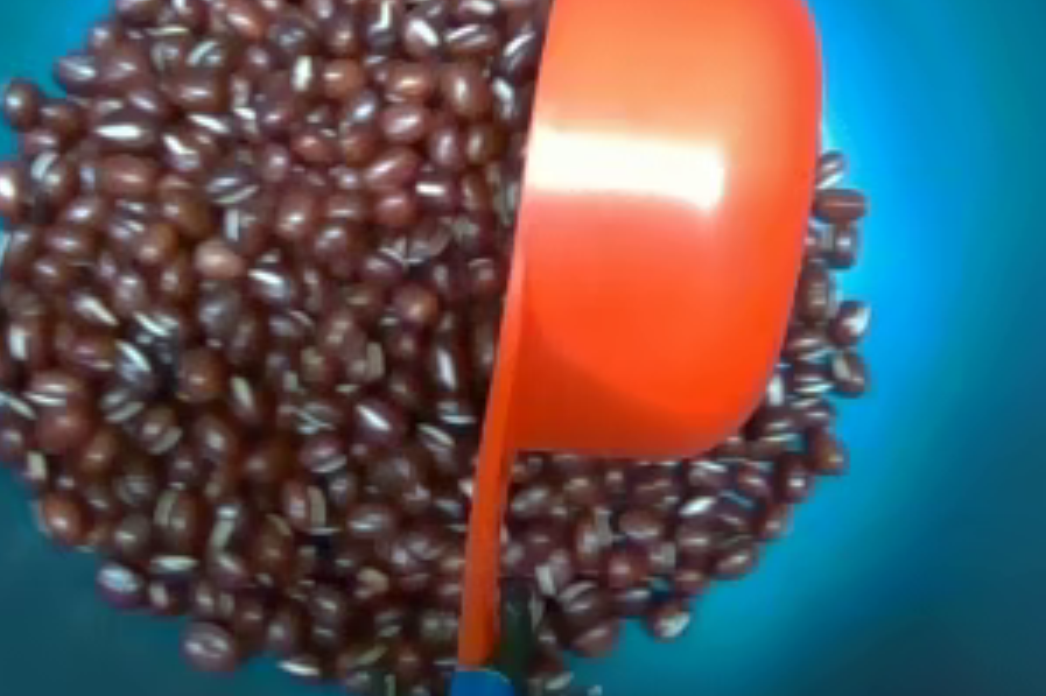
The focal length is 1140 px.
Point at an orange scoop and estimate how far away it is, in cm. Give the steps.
Location: (680, 92)
Edge pixels: (507, 292), (781, 335)
Size in the image = sqrt((781 - 507)^2 + (335 - 292)^2) = 277 px
Physical size: about 3.0 cm
Depth = focal length * physical size / size in the image = 1140 * 3.0 / 277 = 12.3 cm
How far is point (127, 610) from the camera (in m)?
0.151
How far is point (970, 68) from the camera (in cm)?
15.7
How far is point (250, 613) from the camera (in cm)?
15.4
